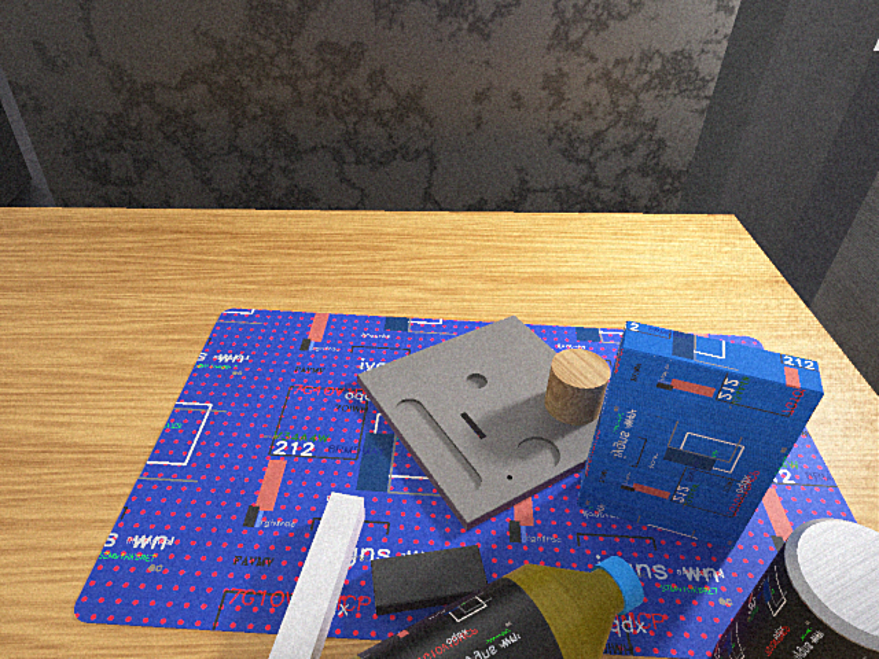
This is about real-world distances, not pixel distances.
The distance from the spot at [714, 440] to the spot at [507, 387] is 19 cm.
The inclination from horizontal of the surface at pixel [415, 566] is 0°.
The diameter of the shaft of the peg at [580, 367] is 5 cm.
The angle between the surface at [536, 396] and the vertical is 90°.
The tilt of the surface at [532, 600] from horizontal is 7°.
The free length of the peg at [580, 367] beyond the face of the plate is 4 cm.
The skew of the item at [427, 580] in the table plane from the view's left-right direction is 10°.
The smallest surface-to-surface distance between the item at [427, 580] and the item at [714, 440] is 8 cm.
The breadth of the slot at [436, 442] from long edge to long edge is 2 cm.
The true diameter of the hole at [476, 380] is 2 cm.
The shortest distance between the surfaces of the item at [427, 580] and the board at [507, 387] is 2 cm.
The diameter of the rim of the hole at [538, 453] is 3 cm.
